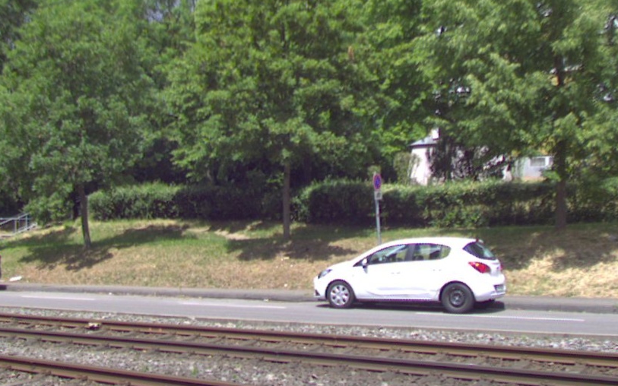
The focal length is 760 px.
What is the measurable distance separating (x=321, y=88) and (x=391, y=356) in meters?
14.1

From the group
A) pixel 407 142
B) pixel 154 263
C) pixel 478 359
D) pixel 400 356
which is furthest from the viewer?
pixel 407 142

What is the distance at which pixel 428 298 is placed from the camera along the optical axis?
1546cm

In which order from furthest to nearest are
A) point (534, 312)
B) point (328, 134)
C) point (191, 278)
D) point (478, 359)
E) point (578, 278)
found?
point (191, 278) → point (328, 134) → point (578, 278) → point (534, 312) → point (478, 359)

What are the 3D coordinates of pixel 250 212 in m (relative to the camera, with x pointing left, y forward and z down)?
(2.56, 32.19, 0.80)

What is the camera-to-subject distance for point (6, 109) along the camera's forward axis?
1042 inches

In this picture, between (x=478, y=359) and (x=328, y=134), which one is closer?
(x=478, y=359)

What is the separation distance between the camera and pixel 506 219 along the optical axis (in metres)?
25.3

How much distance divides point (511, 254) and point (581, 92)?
4.20 m

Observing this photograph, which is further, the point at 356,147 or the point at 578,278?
the point at 356,147

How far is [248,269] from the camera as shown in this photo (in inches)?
896

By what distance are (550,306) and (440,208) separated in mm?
10638

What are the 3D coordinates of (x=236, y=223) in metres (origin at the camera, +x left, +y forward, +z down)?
(3.11, 31.92, 1.28)

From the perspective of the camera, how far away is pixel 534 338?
10.4 meters

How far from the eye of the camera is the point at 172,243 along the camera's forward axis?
27091 millimetres

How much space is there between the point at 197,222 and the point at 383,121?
9829 mm

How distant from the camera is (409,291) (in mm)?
15561

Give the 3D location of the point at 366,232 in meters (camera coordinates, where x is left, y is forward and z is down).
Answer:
(-1.73, 23.84, 1.21)

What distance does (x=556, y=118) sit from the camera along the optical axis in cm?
1890

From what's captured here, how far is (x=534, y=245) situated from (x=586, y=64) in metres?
4.35

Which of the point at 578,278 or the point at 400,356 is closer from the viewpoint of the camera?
the point at 400,356

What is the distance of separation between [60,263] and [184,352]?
764 inches

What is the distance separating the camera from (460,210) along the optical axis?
25774 millimetres
